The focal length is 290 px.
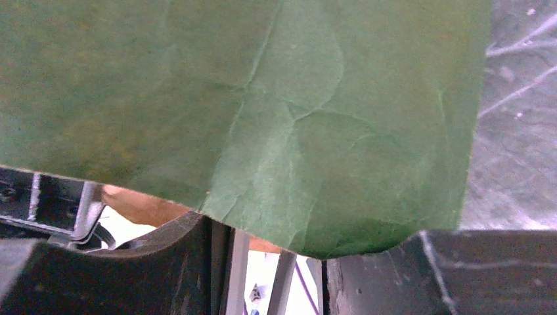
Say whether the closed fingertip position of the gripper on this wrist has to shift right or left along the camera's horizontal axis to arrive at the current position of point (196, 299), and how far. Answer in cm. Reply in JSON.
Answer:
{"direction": "left", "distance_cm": 1.9}

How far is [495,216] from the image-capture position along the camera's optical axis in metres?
0.166

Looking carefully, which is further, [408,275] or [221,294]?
[221,294]

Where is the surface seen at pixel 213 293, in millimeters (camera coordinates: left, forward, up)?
(25, 100, -48)

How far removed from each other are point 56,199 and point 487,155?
243 mm

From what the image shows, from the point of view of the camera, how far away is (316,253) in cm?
7.5

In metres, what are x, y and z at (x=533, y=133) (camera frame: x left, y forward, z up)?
(-0.127, 0.143, 0.011)

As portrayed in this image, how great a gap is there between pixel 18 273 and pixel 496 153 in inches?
7.84

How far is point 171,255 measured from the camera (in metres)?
0.065

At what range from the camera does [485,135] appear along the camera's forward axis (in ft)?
0.541

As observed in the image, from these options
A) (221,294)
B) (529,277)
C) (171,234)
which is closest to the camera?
(529,277)

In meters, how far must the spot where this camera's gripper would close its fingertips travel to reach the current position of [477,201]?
0.129

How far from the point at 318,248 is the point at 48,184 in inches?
5.90

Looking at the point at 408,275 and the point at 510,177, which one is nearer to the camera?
the point at 408,275

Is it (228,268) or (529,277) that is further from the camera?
(228,268)

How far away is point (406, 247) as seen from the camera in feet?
0.120

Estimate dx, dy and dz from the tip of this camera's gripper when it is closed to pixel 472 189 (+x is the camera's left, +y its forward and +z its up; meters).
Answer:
(-0.124, 0.027, -0.003)

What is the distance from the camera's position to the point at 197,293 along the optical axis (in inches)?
3.20

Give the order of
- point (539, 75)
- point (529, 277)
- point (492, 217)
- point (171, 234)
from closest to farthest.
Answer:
point (529, 277) → point (171, 234) → point (539, 75) → point (492, 217)

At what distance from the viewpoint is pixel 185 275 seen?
0.238 feet

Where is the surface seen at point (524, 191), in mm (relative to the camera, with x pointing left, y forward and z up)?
(-128, 150, -19)

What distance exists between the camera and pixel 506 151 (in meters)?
0.156

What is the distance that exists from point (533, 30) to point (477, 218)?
108 millimetres

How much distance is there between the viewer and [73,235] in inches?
6.05

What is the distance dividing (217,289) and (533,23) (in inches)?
7.39

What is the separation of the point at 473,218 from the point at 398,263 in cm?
17.6

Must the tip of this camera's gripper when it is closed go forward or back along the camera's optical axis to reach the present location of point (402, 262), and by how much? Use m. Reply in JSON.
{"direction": "back", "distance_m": 0.112}
